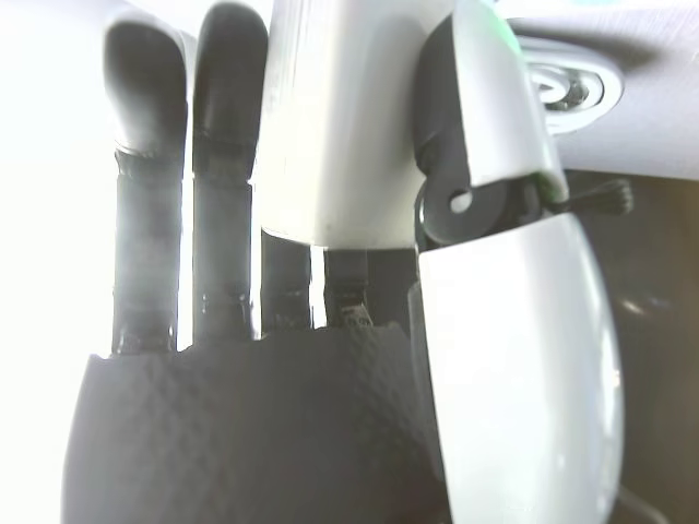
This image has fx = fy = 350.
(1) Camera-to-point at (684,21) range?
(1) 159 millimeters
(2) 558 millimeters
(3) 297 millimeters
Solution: (1) 159 millimeters
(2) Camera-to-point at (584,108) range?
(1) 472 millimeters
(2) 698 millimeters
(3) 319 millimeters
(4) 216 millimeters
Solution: (4) 216 millimeters
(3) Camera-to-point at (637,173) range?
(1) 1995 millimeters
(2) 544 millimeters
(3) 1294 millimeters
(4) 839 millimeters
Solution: (2) 544 millimeters
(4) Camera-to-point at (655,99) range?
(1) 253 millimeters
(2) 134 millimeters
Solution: (1) 253 millimeters
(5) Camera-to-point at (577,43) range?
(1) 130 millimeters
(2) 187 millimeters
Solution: (2) 187 millimeters
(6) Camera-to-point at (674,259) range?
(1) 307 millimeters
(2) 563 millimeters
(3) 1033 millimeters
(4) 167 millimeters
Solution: (2) 563 millimeters
